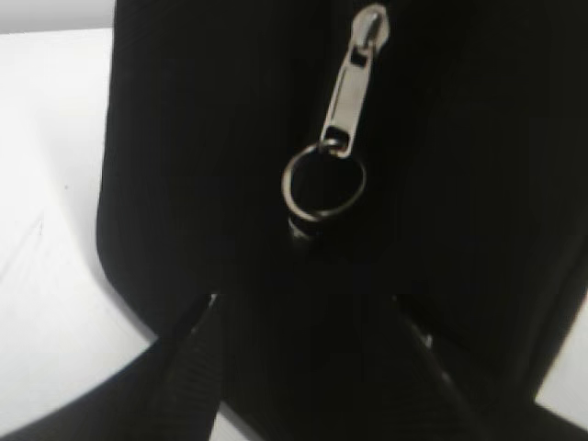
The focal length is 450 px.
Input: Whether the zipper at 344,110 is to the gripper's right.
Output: yes
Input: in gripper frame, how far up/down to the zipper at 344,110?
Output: up 2.3 in
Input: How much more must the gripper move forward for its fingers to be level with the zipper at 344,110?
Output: 0.7 in
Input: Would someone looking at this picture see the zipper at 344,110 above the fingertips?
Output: yes
